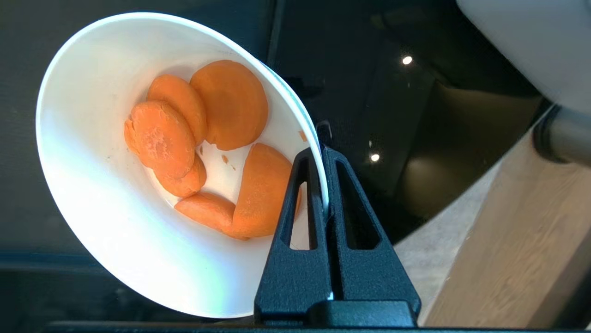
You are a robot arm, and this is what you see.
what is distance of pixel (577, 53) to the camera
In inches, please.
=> 6.4 inches
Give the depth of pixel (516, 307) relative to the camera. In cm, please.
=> 100.8 centimetres
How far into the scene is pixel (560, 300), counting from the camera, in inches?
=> 40.8 inches
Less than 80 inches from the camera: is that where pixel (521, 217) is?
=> yes
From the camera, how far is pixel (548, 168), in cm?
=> 79.1 centimetres
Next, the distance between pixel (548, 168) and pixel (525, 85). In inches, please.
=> 29.0 inches
